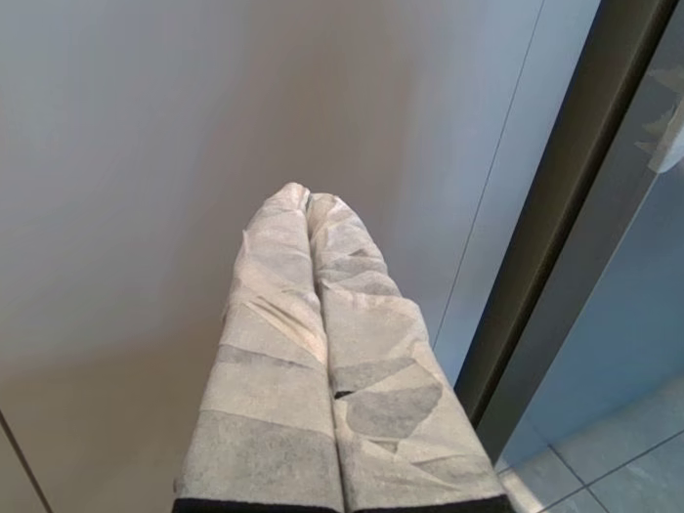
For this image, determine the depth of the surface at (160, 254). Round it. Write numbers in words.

Seventeen inches.

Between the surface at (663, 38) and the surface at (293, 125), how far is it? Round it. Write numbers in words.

Thirteen inches.

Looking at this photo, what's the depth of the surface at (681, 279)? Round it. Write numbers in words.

Thirty-two inches.

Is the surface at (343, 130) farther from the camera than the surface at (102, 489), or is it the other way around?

The surface at (102, 489).

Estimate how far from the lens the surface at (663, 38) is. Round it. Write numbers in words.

Twenty-two inches.

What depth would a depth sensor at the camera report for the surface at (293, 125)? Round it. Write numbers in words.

Seventeen inches.

